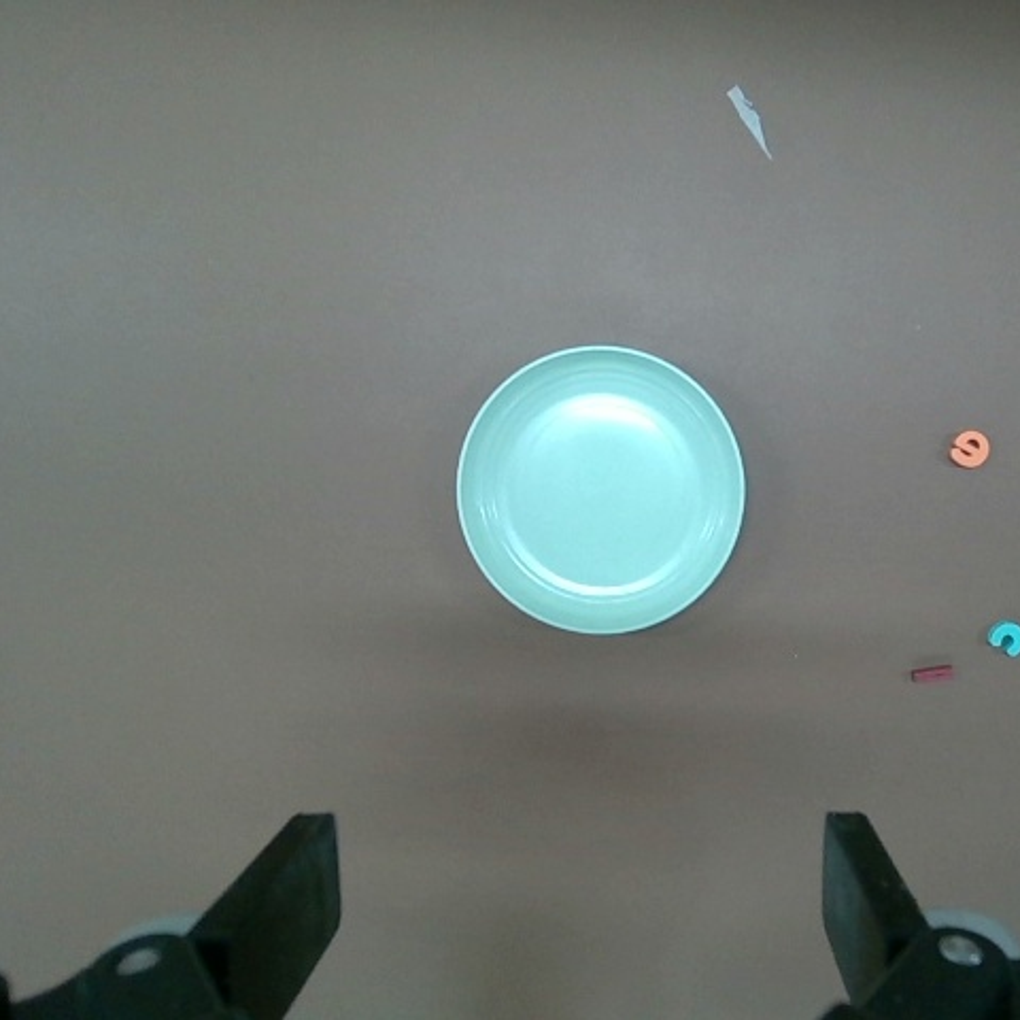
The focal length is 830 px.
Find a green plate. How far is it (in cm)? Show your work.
Pixel: (600, 489)
Opposite edges: (457, 490), (744, 490)
Span in pixels = 744 - 457 = 287 px
Physical span: about 19.7 cm
Distance from the camera = focal length * physical span / span in pixels = 830 * 19.7 / 287 = 57.0 cm
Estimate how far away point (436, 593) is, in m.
0.60
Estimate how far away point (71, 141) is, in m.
0.57
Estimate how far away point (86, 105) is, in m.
0.57
